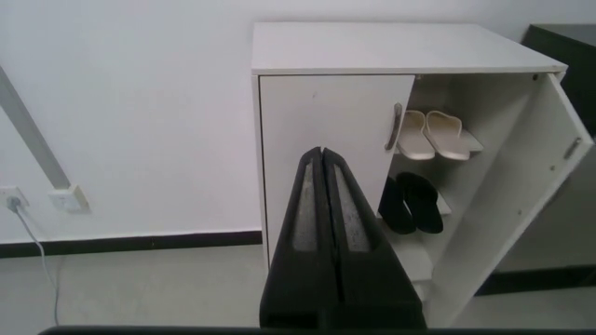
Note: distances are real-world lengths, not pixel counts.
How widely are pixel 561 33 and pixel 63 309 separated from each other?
5.277 feet

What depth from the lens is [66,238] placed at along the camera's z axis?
108.5cm

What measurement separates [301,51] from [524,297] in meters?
1.21

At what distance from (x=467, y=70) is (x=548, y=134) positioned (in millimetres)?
221

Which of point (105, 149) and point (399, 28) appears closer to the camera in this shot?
point (399, 28)

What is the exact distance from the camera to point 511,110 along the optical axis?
0.63 metres

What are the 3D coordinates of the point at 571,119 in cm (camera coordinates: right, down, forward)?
(47.2, -8.9, 52.1)

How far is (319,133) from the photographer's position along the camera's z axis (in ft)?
1.81

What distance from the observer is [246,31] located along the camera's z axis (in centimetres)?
71.0

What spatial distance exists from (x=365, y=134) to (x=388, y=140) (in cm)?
5.2

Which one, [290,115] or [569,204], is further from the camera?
[569,204]

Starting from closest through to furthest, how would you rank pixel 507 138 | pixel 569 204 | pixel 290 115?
pixel 290 115, pixel 507 138, pixel 569 204

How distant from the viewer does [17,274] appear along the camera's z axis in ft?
3.52

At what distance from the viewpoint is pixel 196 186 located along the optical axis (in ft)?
3.25

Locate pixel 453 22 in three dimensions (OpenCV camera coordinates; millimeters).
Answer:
(386, -365, 747)

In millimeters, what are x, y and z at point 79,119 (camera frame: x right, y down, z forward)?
(-575, -137, 809)

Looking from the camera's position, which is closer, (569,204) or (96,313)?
(569,204)

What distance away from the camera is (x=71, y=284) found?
1056mm

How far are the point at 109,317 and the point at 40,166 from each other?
0.52 meters

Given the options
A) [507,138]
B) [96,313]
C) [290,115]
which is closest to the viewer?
[290,115]

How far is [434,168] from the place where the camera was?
0.94 m

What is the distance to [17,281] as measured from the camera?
105.8 centimetres

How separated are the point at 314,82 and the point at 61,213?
3.286 feet
